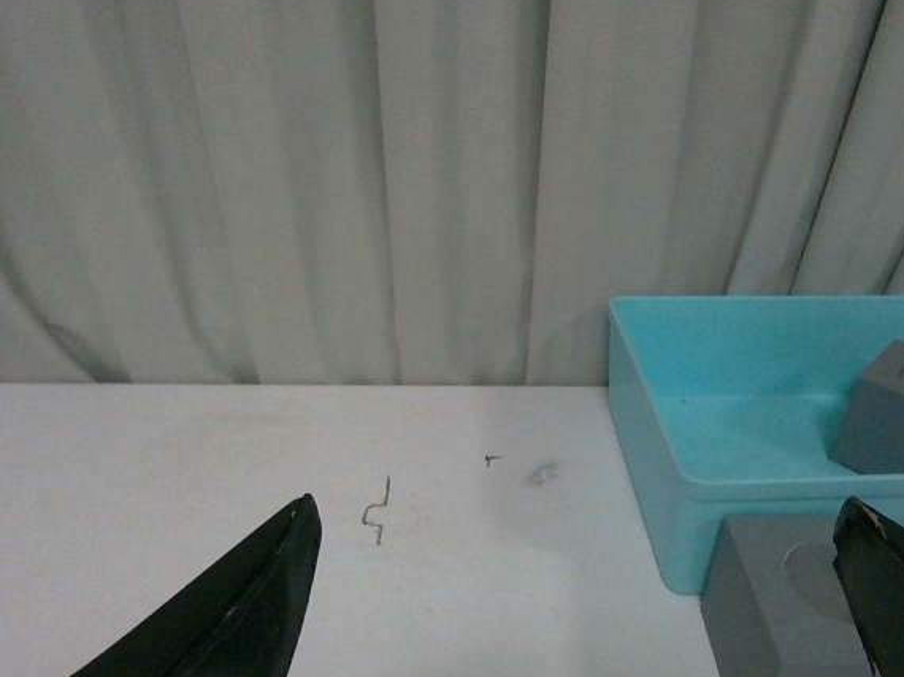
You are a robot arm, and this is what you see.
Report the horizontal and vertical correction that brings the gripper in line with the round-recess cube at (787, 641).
Adjust 11.6 cm right and 17.6 cm down.

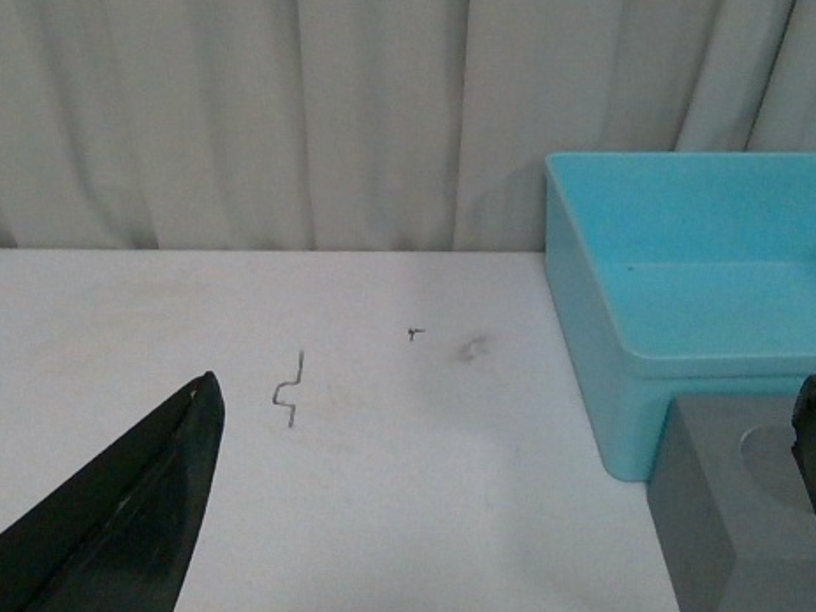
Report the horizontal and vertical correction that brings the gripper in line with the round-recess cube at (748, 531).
Adjust 12.0 cm right and 17.5 cm down.

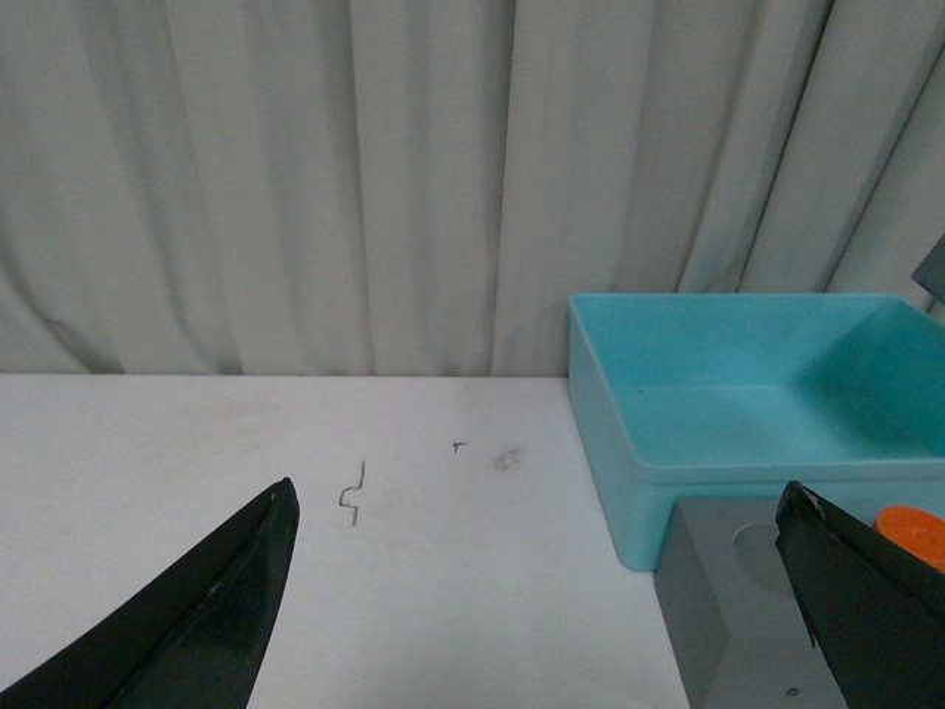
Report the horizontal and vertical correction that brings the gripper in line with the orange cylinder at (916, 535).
Adjust 23.9 cm right and 17.6 cm down.

